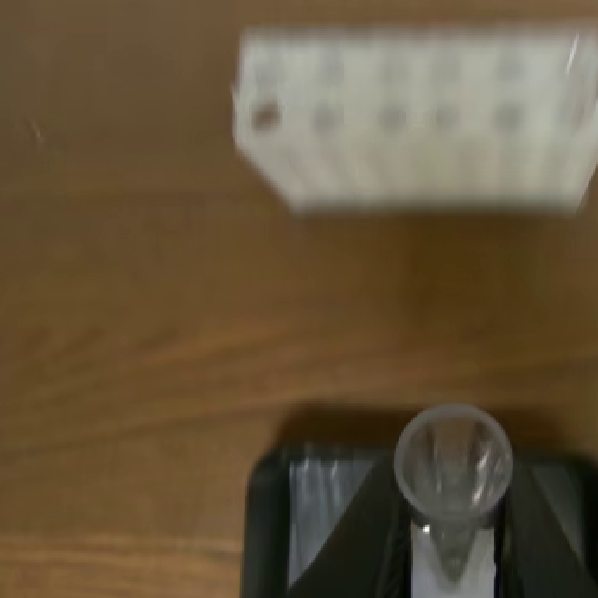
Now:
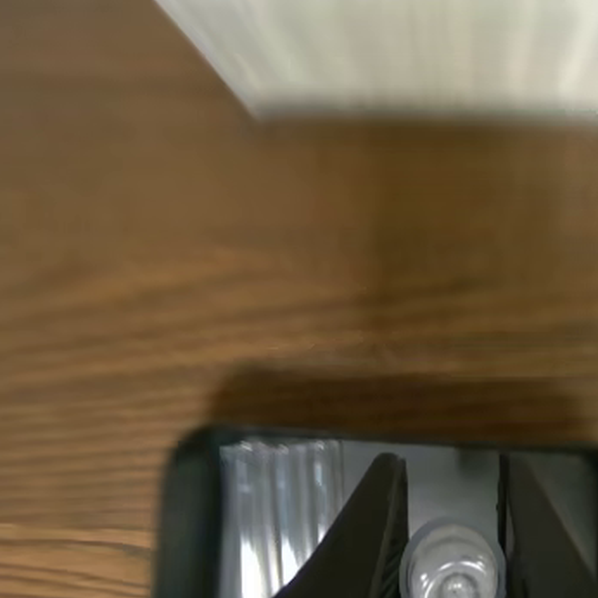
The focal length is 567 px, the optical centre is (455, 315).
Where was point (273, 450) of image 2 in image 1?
[329, 468]
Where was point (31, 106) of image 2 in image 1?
[135, 212]
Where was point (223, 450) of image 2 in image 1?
[291, 469]
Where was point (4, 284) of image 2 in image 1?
[117, 349]
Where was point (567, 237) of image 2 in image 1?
[549, 294]
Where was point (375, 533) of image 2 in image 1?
on the gripper
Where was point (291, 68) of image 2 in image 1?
[334, 180]
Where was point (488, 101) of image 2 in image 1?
[482, 194]
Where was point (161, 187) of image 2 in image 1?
[235, 270]
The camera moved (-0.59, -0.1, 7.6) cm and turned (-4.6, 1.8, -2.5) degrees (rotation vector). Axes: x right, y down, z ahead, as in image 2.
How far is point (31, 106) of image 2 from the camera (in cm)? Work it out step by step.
Match in image 1: (135, 212)
Lens distortion: small
With the camera's turn undone = (135, 212) rotated by (4.6, -1.8, 2.5) degrees = (111, 147)
Shift in x = 111 - 31 = 80 px
Pixels from centre = 111 - 455 = -344 px
Depth = (focal length * move right - pixels from centre * move ahead) / shift = (567 * (-0.59) - (-344) * 7.6) / 80 = (-334.53 - (-2614.4)) / 80 = 2279.87 / 80 = 28.5 cm
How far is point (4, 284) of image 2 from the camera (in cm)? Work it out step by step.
Match in image 1: (117, 349)
Lens distortion: too large to triangulate
Estimated depth ~ 27.0 cm
